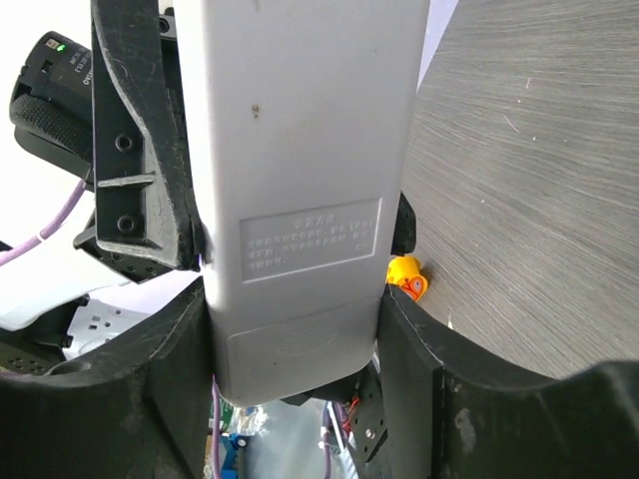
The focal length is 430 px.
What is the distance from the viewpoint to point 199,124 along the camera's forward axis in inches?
3.42

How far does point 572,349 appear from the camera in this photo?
292 millimetres

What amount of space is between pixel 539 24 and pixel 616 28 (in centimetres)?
10.1

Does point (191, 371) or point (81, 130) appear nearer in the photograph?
point (191, 371)

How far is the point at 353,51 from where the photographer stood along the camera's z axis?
88 millimetres

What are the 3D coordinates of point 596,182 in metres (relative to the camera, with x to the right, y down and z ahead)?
(0.200, -0.041, 0.313)

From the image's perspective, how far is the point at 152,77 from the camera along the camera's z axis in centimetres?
13.3

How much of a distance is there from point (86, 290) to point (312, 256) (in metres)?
0.32

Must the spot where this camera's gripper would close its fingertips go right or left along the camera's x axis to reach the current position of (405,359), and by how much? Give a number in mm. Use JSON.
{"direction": "right", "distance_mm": 27}

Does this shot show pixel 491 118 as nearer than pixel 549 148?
No

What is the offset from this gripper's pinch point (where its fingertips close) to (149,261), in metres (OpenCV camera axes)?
(-0.113, -0.002, 0.150)

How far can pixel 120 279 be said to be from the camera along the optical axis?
33.6 cm

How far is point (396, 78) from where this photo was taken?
9.5cm

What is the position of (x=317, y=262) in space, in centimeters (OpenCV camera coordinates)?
(-0.1, 0.6, 11.0)

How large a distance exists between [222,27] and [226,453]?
0.89m

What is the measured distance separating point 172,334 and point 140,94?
0.08 meters

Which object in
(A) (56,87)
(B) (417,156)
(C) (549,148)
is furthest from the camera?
(B) (417,156)

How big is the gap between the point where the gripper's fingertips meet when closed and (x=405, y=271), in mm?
329

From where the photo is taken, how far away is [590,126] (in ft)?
1.09

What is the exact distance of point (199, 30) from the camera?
0.253ft

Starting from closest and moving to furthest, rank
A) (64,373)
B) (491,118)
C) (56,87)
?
(64,373), (56,87), (491,118)

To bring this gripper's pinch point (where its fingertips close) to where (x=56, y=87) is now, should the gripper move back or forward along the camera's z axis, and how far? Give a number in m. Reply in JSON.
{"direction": "forward", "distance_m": 0.066}

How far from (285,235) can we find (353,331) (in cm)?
4.3

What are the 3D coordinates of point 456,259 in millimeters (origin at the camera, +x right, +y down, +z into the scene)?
(138, 21, 439)

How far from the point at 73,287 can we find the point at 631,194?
421mm

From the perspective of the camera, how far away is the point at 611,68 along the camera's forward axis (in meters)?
0.33

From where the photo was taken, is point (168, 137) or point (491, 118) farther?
point (491, 118)
